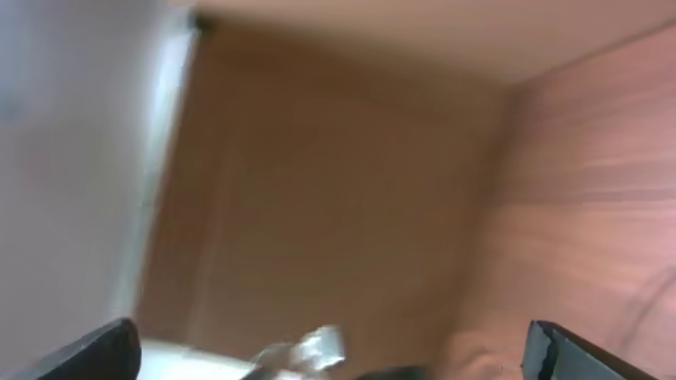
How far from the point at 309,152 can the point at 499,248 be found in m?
0.46

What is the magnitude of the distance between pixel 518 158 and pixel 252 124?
1.925 ft

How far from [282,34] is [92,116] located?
0.47 meters

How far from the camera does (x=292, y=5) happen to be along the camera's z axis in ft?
2.61

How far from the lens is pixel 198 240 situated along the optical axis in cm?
93.0

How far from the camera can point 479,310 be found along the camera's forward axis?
87.1cm

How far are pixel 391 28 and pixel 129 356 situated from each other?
81.4 centimetres

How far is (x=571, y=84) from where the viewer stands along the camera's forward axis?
0.75m

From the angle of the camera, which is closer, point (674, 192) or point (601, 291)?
point (674, 192)

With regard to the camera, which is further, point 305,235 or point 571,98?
point 305,235

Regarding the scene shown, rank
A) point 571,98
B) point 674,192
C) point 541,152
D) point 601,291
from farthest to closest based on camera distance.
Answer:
point 541,152 > point 571,98 > point 601,291 > point 674,192

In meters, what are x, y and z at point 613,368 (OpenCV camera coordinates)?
(0.047, 0.031, 0.069)

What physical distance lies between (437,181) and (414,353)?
41.6 cm

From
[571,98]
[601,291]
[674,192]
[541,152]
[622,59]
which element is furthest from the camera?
[541,152]

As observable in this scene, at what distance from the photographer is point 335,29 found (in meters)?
0.87

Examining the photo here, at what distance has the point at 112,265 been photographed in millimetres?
955

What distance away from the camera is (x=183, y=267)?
36.66 inches

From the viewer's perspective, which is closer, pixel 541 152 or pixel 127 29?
pixel 541 152

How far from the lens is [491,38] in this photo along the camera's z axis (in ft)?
2.45

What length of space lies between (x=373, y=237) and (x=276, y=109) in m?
0.37

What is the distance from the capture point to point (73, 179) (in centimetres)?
92.8

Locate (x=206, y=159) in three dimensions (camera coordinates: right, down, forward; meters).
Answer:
(-0.299, -0.068, 0.924)

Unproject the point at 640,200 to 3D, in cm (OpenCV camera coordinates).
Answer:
(41.6, 1.4, 55.5)
